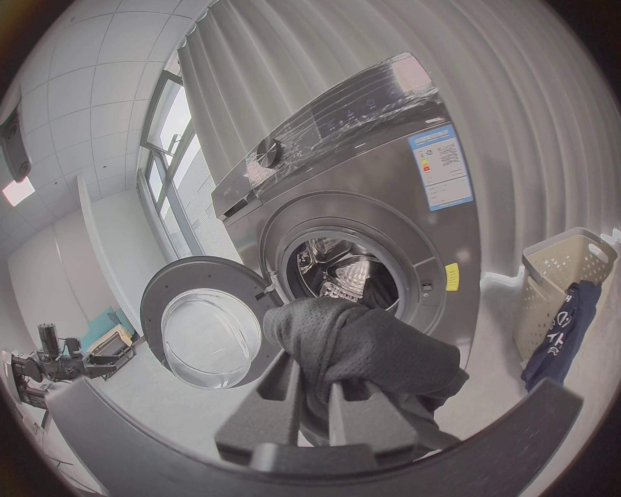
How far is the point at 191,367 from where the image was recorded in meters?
0.38

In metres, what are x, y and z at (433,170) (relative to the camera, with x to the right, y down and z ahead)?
(0.167, -0.106, 0.186)

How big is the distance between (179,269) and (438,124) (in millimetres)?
588

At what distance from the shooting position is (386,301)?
494 millimetres

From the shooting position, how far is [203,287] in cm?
38.9

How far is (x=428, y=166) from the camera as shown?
187 millimetres

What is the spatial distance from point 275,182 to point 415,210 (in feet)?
0.84

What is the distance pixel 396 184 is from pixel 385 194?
2.2 cm

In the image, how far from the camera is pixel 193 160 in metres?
1.64

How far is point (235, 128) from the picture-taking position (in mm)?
868

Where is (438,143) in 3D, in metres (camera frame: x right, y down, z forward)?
(0.168, -0.138, 0.167)

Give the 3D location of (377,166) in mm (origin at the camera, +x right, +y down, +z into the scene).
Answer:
(97, -119, 221)

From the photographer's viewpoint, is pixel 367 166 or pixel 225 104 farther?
pixel 225 104

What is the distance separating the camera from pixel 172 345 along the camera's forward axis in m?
0.36

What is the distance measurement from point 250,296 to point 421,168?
46.8 cm

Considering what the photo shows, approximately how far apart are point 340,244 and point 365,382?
0.61 metres

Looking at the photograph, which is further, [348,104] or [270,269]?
[270,269]

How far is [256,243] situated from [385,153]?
36.2cm

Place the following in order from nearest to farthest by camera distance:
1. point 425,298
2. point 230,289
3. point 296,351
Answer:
point 296,351
point 425,298
point 230,289

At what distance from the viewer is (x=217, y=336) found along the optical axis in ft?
1.28

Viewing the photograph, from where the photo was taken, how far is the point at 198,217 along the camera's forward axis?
206.4cm

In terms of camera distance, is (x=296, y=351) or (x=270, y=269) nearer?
(x=296, y=351)

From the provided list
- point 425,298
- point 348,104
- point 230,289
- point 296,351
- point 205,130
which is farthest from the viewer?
point 205,130
